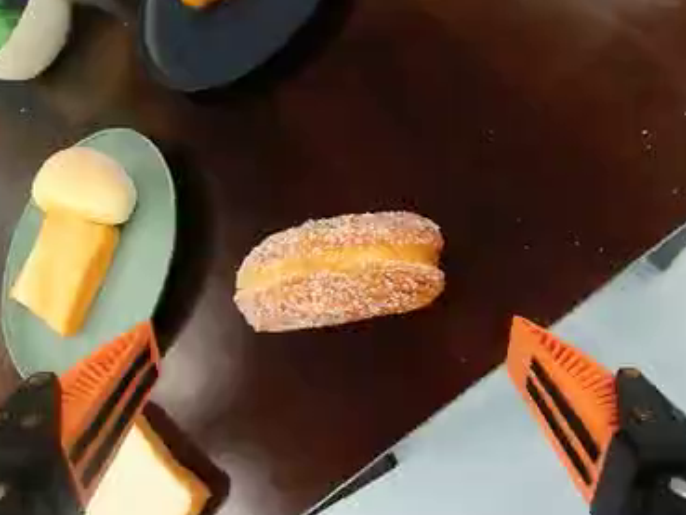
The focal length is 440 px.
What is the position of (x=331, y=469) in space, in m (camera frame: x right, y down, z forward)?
(-0.007, 0.127, 0.269)

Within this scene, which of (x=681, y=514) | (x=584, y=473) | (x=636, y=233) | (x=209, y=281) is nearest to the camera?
(x=681, y=514)

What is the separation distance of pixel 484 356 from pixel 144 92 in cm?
41.3

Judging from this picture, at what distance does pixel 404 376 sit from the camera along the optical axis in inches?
10.28

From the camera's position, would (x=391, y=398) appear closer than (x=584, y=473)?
No

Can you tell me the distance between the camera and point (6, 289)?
452 mm

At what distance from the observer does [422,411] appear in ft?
0.827

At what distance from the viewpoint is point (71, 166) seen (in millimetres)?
373

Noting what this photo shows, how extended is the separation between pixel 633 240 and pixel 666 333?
67.4 cm

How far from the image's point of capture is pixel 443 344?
10.03 inches

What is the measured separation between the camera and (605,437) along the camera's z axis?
0.122 meters

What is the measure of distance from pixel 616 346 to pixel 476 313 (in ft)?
2.207

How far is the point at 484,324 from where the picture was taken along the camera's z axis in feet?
0.811

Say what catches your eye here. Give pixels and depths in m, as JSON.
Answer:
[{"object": "green plate", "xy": [149, 212], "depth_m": 0.387}, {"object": "sugared bun", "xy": [339, 272], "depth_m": 0.231}, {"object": "dark round plate", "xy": [209, 58], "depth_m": 0.396}]

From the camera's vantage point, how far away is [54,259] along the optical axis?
0.398m

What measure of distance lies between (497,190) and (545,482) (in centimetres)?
73.4

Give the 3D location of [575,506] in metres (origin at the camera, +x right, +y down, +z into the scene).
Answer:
(0.392, 0.420, 0.766)

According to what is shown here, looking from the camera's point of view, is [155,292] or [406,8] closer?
[406,8]
